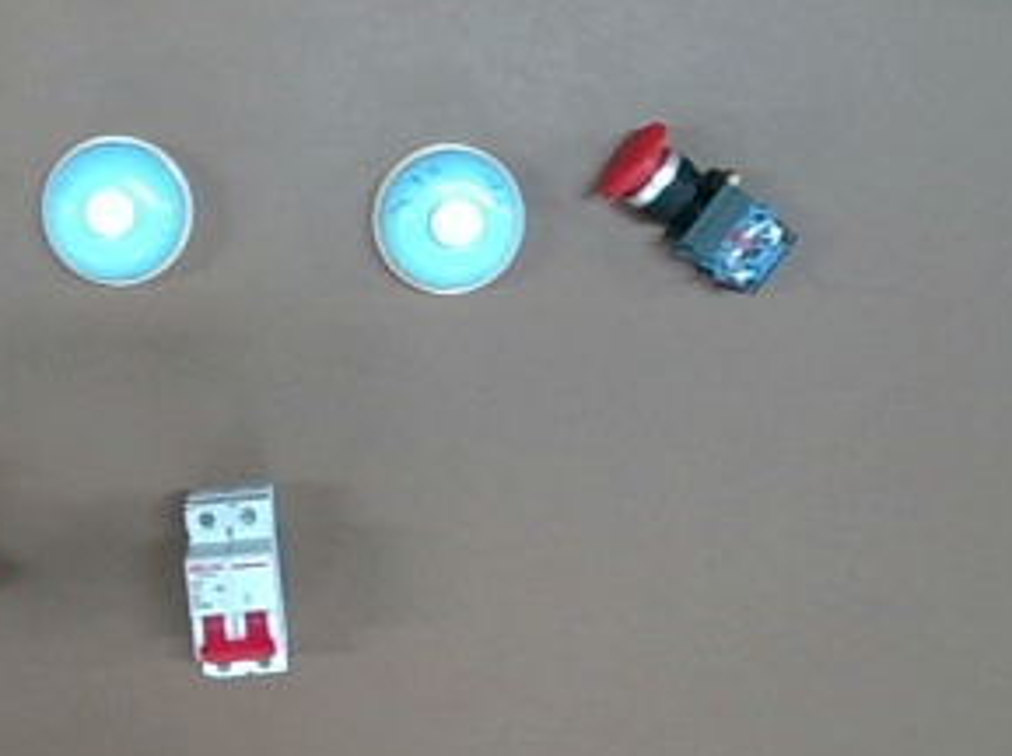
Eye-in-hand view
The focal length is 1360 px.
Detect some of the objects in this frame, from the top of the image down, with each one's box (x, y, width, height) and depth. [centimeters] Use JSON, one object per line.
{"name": "light blue round cup", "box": [42, 136, 151, 151], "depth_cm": 56.4}
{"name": "light blue round cup", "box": [375, 144, 150, 150], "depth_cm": 55.5}

